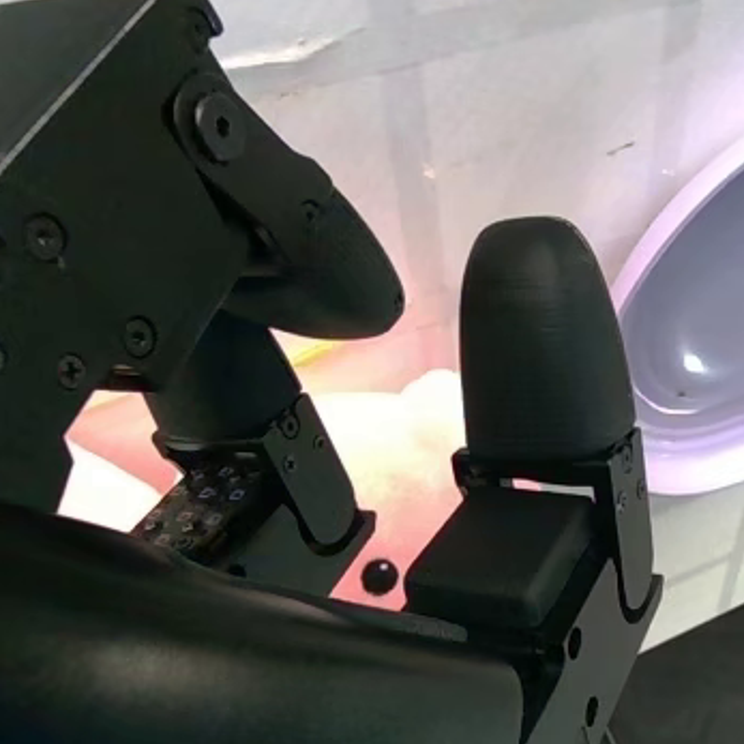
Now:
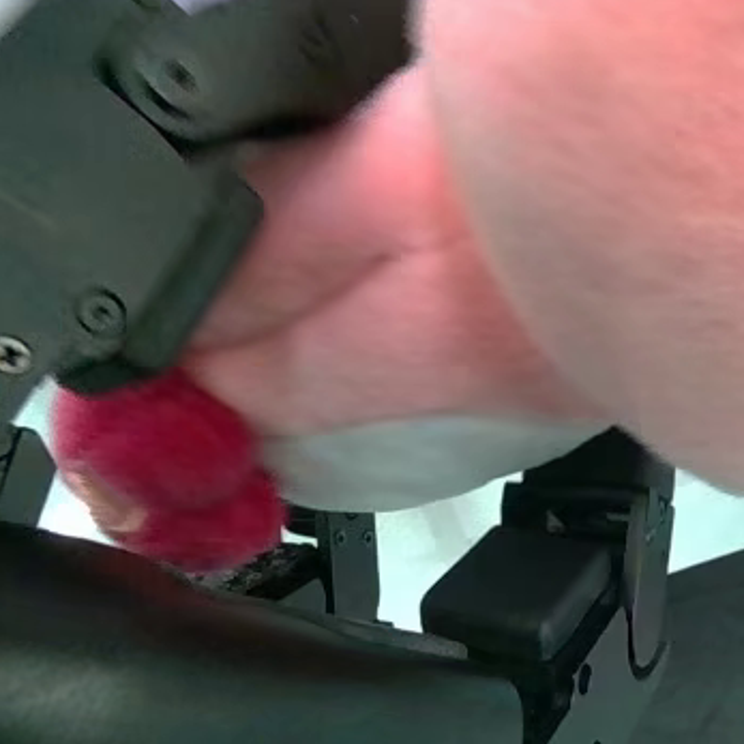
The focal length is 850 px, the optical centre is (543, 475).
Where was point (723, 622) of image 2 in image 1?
[704, 650]
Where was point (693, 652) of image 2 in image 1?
[685, 677]
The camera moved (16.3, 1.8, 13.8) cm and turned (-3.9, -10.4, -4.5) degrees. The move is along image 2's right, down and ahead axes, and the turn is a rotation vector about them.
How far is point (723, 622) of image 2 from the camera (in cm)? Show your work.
Same point in image 1: (704, 650)
Lens distortion: small
Corrected for the turn = (704, 650) rotated by (3.9, 10.4, 4.5) degrees = (855, 616)
Disparity in x = 855 − 723 = 132 px
Pixels from centre = 855 − 543 = 312 px
Depth = (focal length × move right − pixels from centre × move ahead) ÷ disparity = (850 × 16.3 − 312 × 13.8) ÷ 132 = (13855 − 4305.6) ÷ 132 = 9549.4 ÷ 132 = 72.3 cm
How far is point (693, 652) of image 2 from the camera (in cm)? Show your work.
Same point in image 1: (685, 677)
Lens distortion: small
Corrected for the turn = (685, 677) rotated by (3.9, 10.4, 4.5) degrees = (832, 642)
Disparity in x = 832 − 693 = 139 px
Pixels from centre = 832 − 543 = 289 px
Depth = (focal length × move right − pixels from centre × move ahead) ÷ disparity = (850 × 16.3 − 289 × 13.8) ÷ 139 = (13855 − 3988.2) ÷ 139 = 9866.8 ÷ 139 = 71.0 cm
